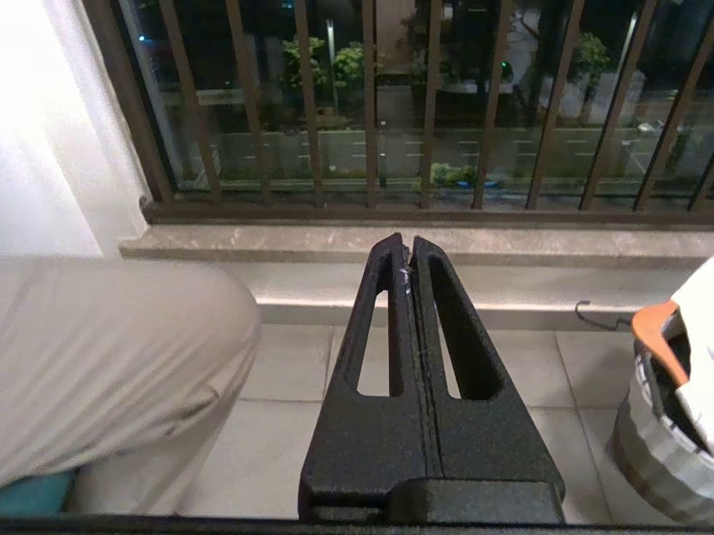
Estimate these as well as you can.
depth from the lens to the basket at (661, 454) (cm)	77.6
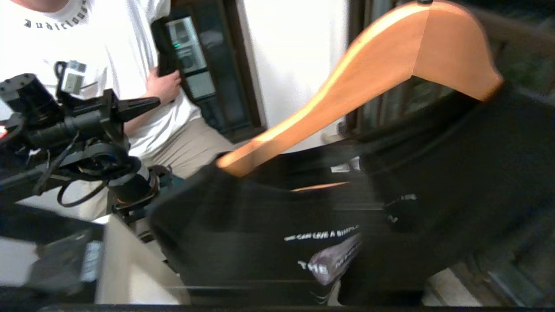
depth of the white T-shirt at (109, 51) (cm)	81.0
